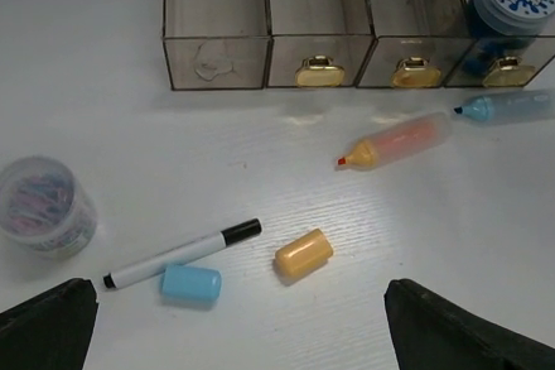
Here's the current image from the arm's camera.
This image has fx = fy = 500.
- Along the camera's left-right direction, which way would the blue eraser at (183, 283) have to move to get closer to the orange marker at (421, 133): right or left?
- Right
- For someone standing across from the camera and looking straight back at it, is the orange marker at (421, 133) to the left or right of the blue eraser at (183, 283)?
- Left
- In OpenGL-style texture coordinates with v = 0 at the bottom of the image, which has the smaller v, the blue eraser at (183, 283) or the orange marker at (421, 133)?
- The blue eraser
